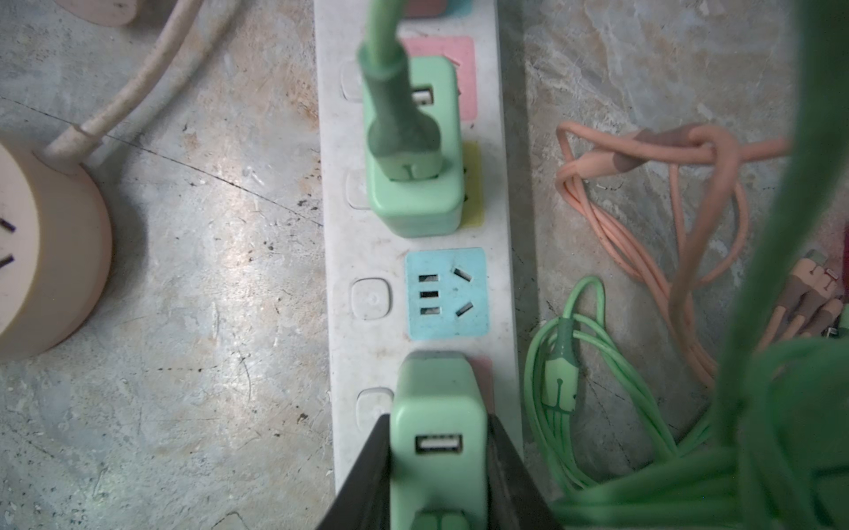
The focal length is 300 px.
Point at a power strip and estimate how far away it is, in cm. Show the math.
Position in the image: (396, 312)
Edge pixels: (325, 244), (509, 236)
Span in pixels = sqrt((509 - 325)**2 + (244 - 236)**2) = 184 px
True span ~ 7.5 cm
Distance = focal length * true span / span in pixels = 300 * 7.5 / 184 = 12.2 cm
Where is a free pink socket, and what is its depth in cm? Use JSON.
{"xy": [455, 48], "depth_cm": 12.5}
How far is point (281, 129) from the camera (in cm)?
15.1
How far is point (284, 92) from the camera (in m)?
0.151
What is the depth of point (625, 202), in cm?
15.8
